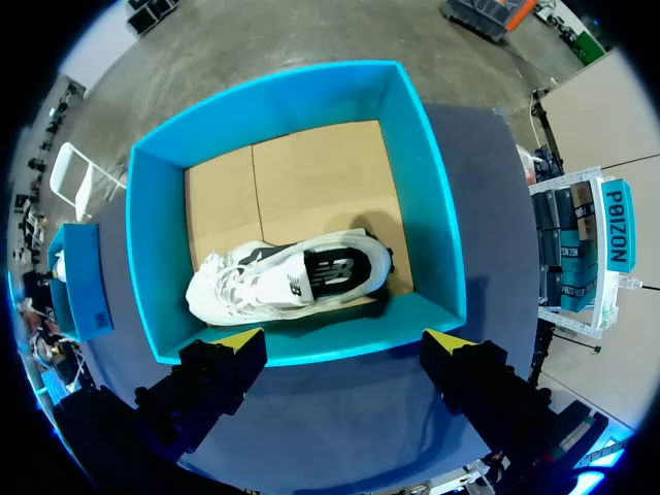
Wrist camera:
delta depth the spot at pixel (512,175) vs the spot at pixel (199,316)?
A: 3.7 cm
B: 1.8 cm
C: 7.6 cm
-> C
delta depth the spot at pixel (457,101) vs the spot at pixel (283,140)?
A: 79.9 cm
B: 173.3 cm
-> A
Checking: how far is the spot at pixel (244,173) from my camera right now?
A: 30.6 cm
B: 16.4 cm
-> A
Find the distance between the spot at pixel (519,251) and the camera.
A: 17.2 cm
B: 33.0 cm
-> B
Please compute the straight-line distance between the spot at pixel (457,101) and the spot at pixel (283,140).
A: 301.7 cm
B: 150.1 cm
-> B
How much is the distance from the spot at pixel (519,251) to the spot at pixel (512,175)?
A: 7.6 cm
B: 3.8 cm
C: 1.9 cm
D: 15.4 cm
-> D
